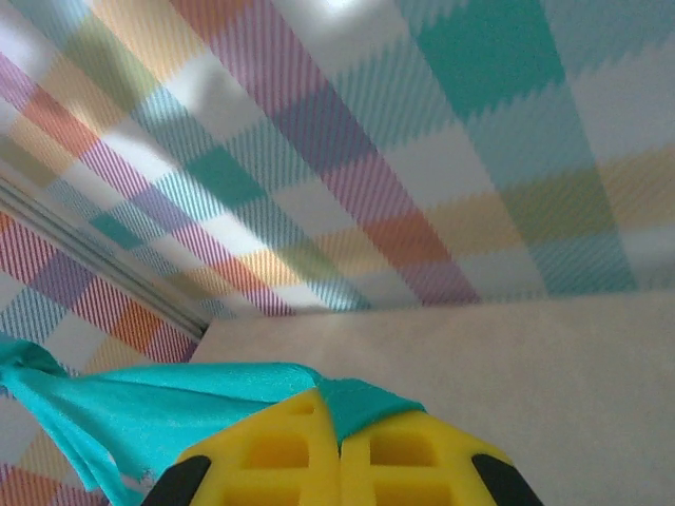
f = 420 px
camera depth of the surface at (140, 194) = 638 mm
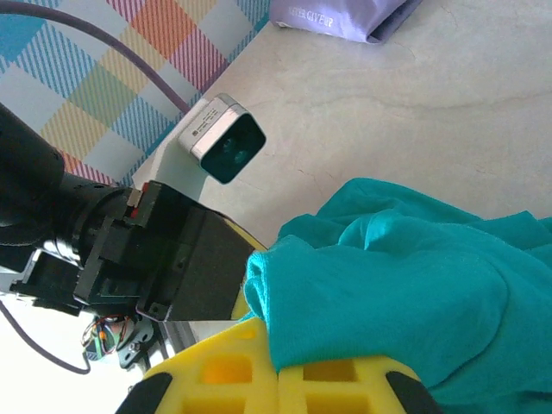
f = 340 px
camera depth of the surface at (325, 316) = 76 mm
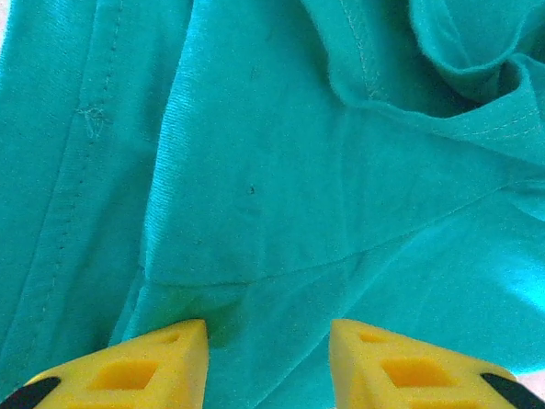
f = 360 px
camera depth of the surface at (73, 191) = 85 mm
